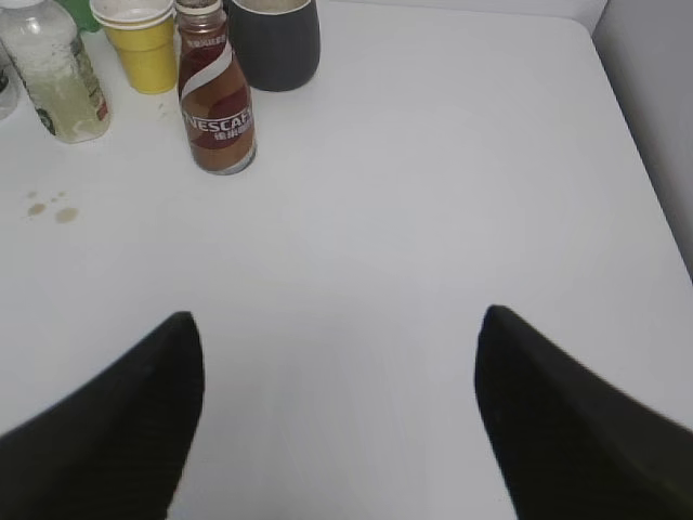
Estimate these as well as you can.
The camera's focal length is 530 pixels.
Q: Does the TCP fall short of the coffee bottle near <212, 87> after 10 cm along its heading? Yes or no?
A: yes
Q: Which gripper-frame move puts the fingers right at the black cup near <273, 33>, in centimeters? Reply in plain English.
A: Should be 5 cm to the left, 4 cm up and 41 cm forward.
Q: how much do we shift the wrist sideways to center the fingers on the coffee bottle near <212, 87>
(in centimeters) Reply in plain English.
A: That's 9 cm to the left.
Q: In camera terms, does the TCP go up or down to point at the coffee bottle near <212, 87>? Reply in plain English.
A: Camera frame says up.
